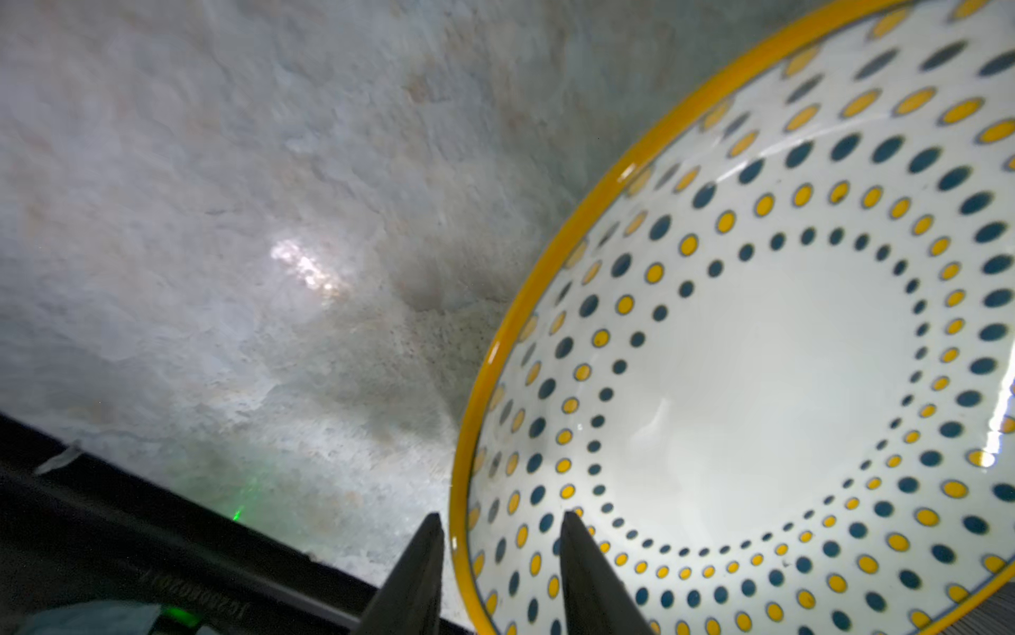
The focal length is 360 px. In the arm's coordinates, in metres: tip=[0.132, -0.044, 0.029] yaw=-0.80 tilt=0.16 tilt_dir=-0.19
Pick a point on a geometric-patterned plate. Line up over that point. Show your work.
Geometric-patterned plate: pixel (745, 382)
Going straight down, the gripper lands at: (496, 530)
Offset right in the picture ≈ 0.083 m
Offset up in the picture ≈ 0.024 m
Picture right, in the arm's axes = (cos(yaw), sin(yaw)) = (cos(-0.80), sin(-0.80)) = (0.697, -0.717)
Picture up, in the arm's axes = (-sin(yaw), cos(yaw)) = (0.717, 0.697)
Move = offset right × picture right + offset up × picture up = 0.083 × (0.697, -0.717) + 0.024 × (0.717, 0.697) = (0.075, -0.043) m
Target = tip + move = (0.132, -0.044) + (0.075, -0.043) = (0.207, -0.087) m
Length of the move = √(0.075² + (-0.043)²) = 0.086 m
Lined up already (within 0.02 m)? 0.086 ≥ 0.02, so no
